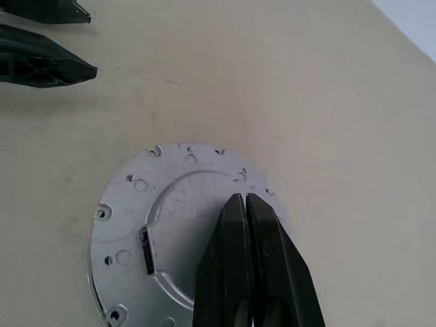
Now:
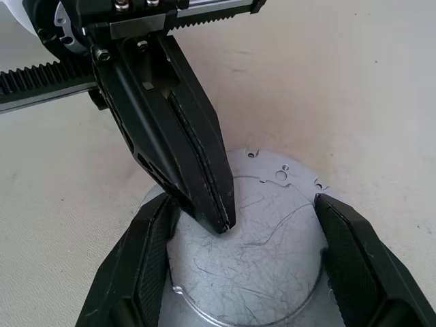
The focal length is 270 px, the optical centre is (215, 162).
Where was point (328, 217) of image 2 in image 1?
on the gripper
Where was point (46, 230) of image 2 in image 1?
out of view
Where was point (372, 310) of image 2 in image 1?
on the gripper
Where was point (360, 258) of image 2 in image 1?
on the gripper
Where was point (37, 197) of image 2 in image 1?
out of view
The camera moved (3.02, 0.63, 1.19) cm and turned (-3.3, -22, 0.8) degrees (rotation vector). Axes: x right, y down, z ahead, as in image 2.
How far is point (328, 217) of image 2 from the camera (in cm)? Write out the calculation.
Match in image 1: it moves with the camera, so can't triangulate
Depth by eye ~ 9.1 cm
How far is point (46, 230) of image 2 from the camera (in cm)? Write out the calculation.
Match in image 1: out of view, so can't triangulate
Depth by eye ~ 12.1 cm
